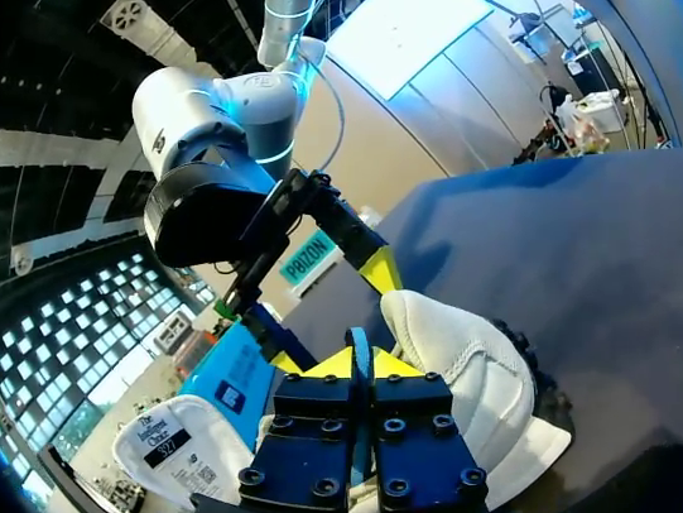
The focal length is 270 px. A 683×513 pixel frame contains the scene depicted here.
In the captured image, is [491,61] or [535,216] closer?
[535,216]

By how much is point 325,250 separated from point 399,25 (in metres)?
1.618

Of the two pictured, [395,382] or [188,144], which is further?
[188,144]

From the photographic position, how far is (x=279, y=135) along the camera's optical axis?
0.306 metres

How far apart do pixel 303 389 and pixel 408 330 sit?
0.043m

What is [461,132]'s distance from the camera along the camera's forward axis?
6.246 feet

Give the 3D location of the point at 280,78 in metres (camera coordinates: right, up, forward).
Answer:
(-0.082, 0.223, 0.279)

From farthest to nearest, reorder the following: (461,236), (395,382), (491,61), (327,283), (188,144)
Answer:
(491,61)
(327,283)
(461,236)
(188,144)
(395,382)

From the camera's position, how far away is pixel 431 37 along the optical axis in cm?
121.4

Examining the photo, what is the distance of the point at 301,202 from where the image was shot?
0.165m

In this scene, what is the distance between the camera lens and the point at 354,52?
1.492m

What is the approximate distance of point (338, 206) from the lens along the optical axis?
0.545 feet

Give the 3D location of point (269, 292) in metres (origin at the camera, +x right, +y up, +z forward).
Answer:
(-0.674, -0.337, 2.422)

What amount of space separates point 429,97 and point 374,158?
718 millimetres

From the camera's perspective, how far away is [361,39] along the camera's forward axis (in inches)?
54.82

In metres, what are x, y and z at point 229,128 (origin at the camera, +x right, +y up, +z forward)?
(-0.101, 0.110, 0.200)

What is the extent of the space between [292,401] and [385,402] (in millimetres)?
28

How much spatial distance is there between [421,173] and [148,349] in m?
7.155

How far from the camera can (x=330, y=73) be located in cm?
175.6

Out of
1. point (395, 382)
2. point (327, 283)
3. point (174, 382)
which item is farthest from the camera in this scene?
point (174, 382)

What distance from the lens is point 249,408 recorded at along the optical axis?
1.351 ft

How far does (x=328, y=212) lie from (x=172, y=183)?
99mm

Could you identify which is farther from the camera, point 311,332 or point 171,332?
point 171,332
